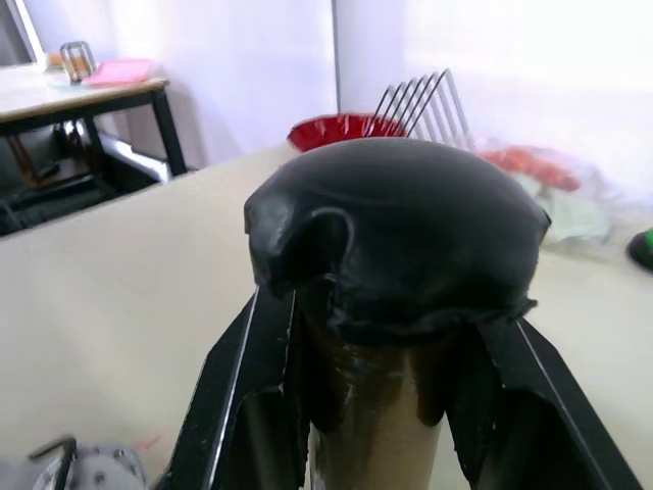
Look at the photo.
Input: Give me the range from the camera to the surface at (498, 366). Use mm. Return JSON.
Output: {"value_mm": 63}
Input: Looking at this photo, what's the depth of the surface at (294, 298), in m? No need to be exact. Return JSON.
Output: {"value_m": 0.07}
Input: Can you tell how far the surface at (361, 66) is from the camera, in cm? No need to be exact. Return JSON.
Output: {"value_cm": 89}
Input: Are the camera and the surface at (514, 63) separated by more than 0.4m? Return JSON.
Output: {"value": true}
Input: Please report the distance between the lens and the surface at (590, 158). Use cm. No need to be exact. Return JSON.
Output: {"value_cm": 62}
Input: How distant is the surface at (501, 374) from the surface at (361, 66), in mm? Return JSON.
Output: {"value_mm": 925}
